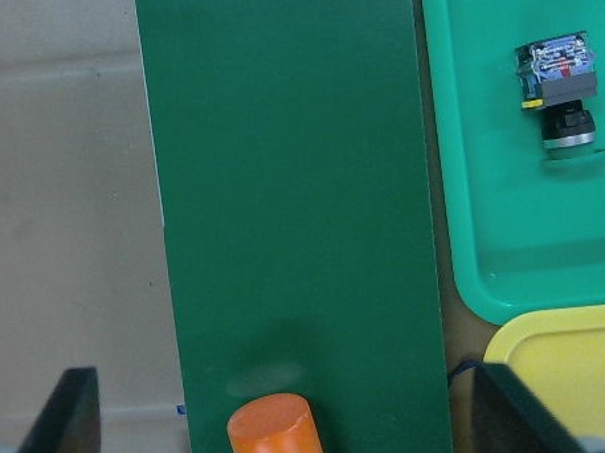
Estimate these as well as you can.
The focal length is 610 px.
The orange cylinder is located 180 mm from the end effector's fingertips.
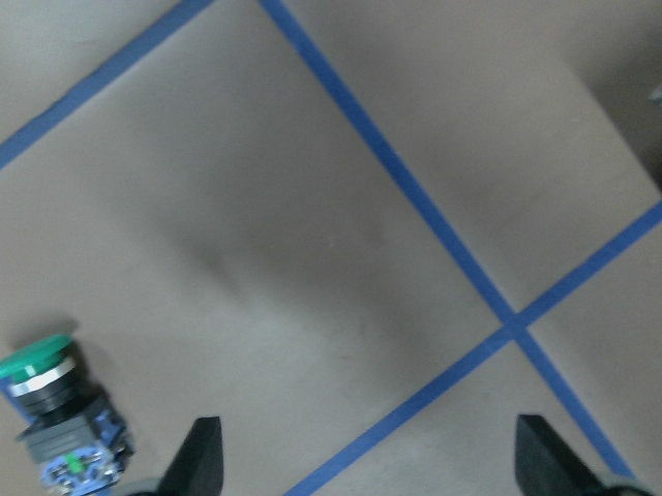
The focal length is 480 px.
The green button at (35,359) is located 165 mm from the end effector's fingertips.
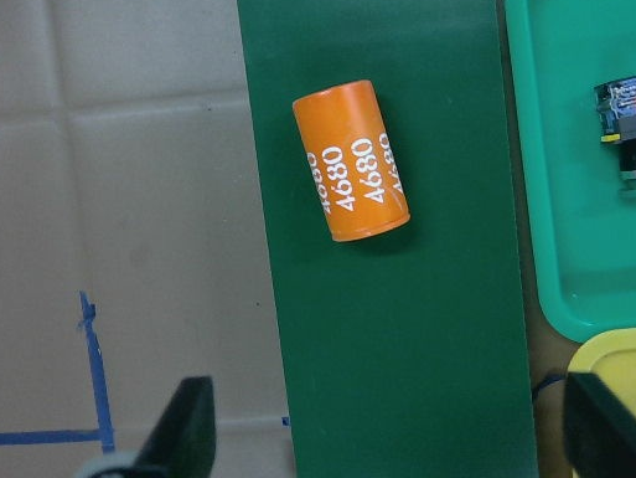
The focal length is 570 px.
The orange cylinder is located 172 mm from the end effector's fingertips.
